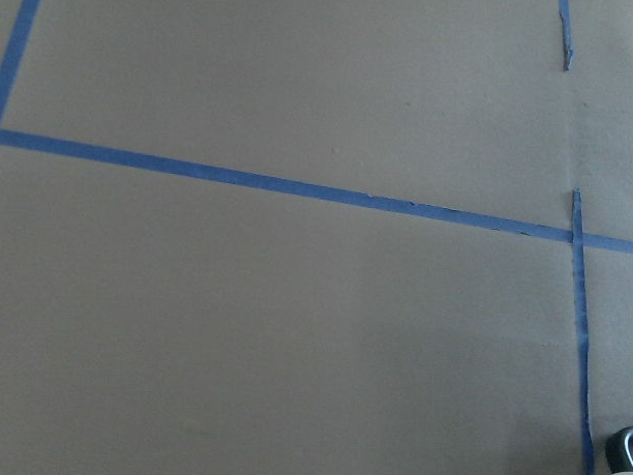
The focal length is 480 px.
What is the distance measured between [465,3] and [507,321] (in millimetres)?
258

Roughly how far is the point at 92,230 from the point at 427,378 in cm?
22.5

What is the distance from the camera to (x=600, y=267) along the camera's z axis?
1.187ft

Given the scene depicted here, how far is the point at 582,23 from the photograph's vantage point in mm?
421

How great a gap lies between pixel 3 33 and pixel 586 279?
430 millimetres

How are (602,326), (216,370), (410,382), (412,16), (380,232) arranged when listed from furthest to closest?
(412,16) → (602,326) → (380,232) → (410,382) → (216,370)

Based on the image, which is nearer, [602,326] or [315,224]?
[315,224]

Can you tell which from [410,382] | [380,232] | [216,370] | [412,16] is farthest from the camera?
[412,16]

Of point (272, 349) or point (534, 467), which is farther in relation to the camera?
point (534, 467)

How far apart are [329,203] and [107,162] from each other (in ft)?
0.462

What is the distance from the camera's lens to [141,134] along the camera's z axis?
0.301m

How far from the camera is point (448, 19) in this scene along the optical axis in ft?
1.263

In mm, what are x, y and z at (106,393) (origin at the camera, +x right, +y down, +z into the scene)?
(-115, 85, 262)

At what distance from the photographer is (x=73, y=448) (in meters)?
0.251

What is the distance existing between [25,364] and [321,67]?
0.864 ft

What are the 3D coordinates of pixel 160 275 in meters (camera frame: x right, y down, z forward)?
(-0.092, 0.023, 0.284)

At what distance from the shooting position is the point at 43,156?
0.284 metres

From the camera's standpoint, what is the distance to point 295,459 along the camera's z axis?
0.908 feet

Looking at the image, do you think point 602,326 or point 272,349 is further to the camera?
point 602,326

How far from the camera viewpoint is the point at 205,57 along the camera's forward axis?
325 millimetres

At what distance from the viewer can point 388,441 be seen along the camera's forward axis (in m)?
0.292

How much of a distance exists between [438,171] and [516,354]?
0.138m

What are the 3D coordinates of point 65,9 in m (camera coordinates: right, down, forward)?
(-0.162, -0.147, 0.309)
